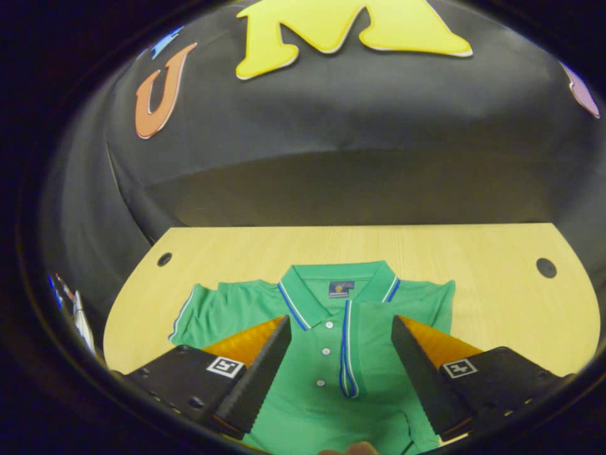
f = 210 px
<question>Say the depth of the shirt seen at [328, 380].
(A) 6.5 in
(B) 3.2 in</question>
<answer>A</answer>
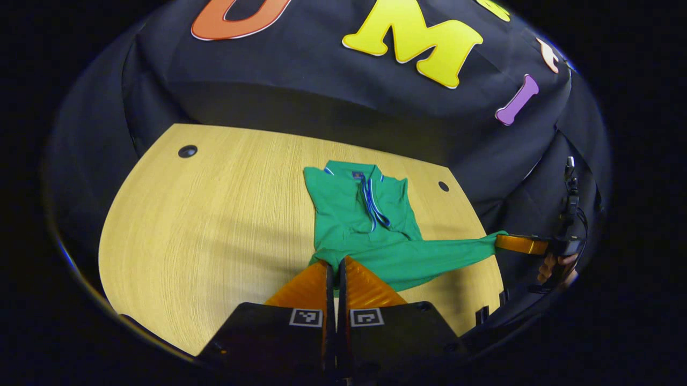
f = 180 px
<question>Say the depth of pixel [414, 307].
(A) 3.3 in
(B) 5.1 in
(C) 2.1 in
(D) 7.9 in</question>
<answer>C</answer>
